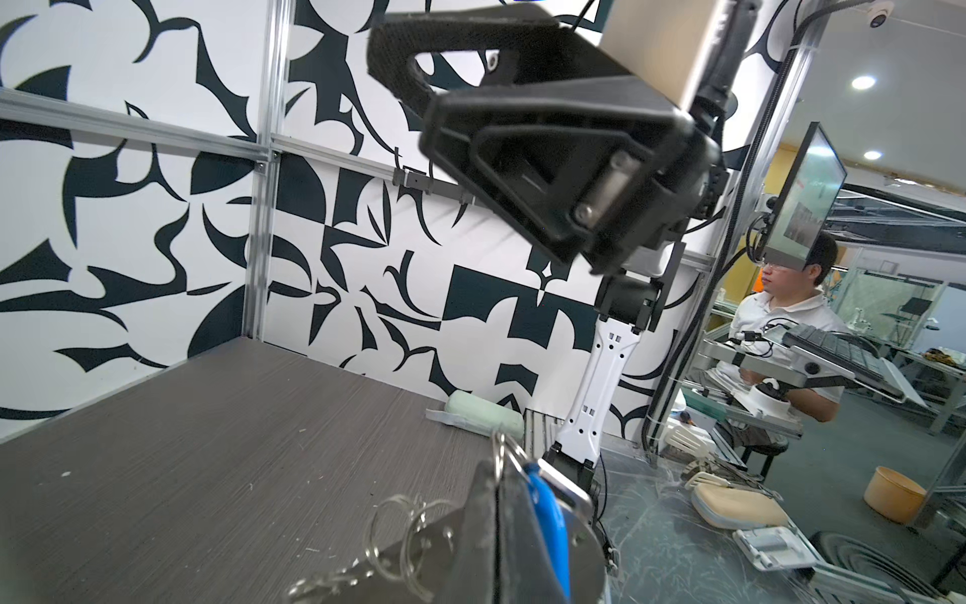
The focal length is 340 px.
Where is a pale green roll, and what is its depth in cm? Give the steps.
Location: (484, 413)
Edges: (447, 402), (523, 431)
Size in the image = √((523 - 447)² + (431 - 402)²) = 81 px
Actual size ≈ 17.3 cm
Depth = focal length × actual size / size in the image = 340 × 17.3 / 81 = 72.6 cm
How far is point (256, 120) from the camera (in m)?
0.74
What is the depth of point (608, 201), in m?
0.12
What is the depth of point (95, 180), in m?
0.51
